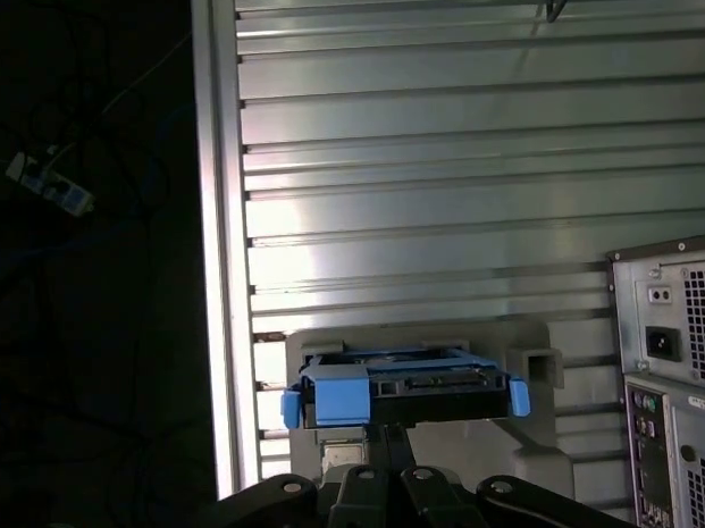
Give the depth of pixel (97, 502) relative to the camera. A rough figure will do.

It's 1.15 meters away.

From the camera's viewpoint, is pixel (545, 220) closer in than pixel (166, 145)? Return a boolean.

true

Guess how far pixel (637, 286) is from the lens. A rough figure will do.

Approximately 0.36 meters.

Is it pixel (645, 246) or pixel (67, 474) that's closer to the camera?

Closer: pixel (645, 246)

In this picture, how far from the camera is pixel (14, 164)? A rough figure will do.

Around 1.17 meters.

